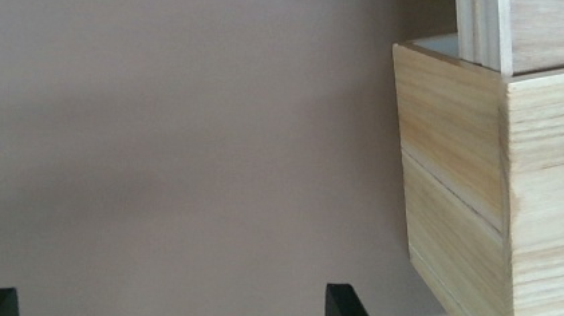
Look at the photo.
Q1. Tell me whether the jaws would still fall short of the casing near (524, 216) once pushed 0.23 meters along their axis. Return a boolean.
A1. False

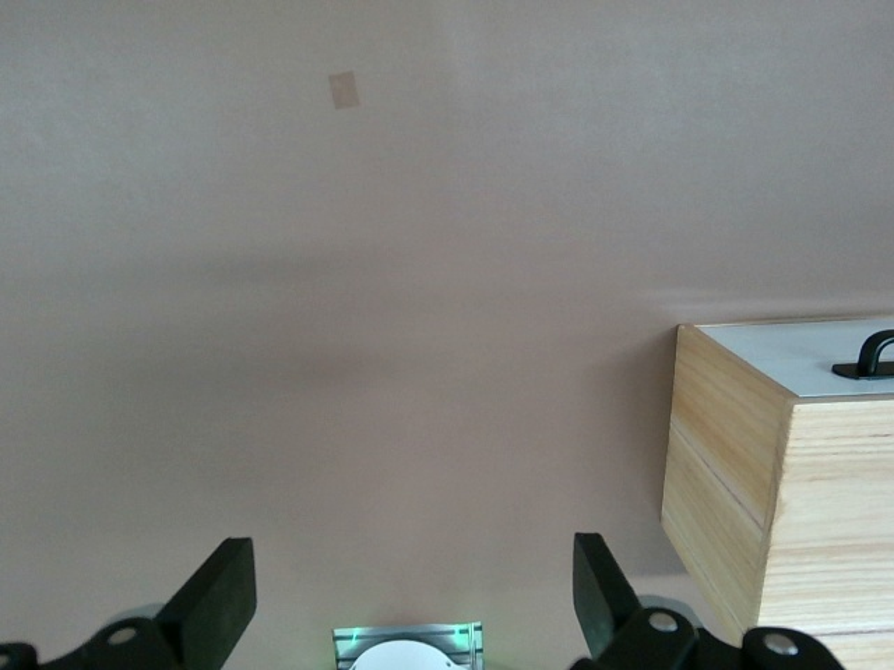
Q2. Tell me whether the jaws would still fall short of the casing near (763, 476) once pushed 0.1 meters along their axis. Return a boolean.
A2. True

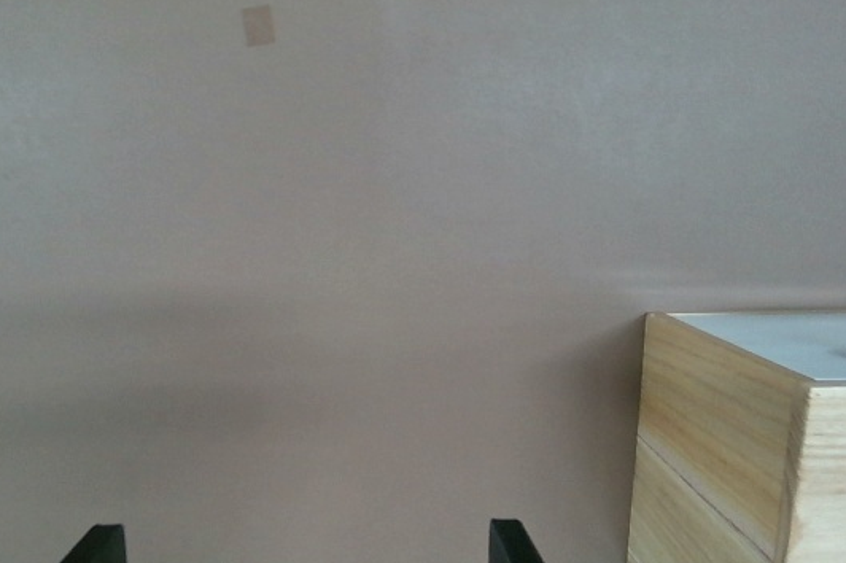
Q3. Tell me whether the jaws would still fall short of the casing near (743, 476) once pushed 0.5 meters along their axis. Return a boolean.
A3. False

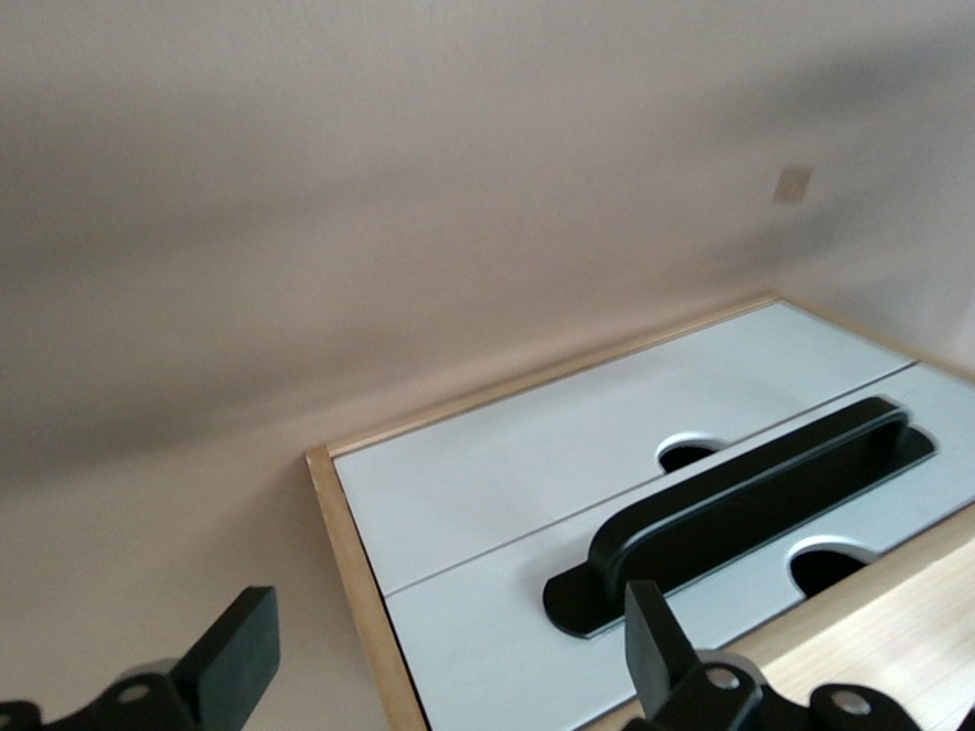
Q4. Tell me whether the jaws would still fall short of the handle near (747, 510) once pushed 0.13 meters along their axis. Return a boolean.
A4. False

